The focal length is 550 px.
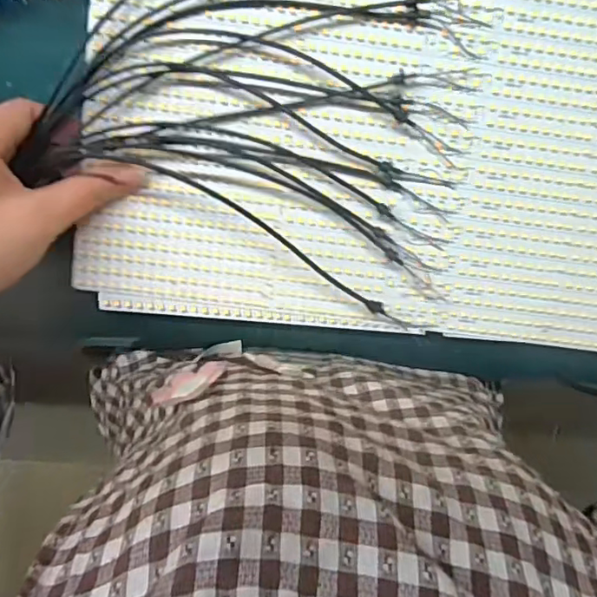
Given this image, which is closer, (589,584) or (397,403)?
(589,584)

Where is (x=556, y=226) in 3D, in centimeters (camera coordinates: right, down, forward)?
(15.9, -4.6, 32.4)

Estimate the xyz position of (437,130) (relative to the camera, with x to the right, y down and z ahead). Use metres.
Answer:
(0.083, -0.100, 0.309)

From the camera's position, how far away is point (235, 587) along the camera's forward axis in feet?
0.60

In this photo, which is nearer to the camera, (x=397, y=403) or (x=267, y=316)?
(x=397, y=403)

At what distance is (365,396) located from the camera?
0.31 meters

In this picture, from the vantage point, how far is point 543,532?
0.732 feet

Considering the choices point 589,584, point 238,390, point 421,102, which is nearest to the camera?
point 589,584

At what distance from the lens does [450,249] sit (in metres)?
0.33

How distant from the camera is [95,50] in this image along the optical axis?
294 mm

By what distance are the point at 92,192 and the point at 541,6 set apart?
0.894 ft

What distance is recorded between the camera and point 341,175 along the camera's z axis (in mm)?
316

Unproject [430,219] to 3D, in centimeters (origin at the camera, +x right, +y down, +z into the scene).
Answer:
(8.1, -5.0, 32.4)

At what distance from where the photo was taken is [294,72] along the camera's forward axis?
0.985 feet

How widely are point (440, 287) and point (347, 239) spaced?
65mm

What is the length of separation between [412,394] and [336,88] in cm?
18.0

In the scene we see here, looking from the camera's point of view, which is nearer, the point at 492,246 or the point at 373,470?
the point at 373,470

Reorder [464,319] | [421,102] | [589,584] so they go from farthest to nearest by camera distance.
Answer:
[464,319] > [421,102] > [589,584]

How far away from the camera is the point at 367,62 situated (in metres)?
0.30

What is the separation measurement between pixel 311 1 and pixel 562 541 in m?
0.29

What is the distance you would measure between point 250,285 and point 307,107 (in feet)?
0.37

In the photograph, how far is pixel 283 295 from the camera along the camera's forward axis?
0.34 metres
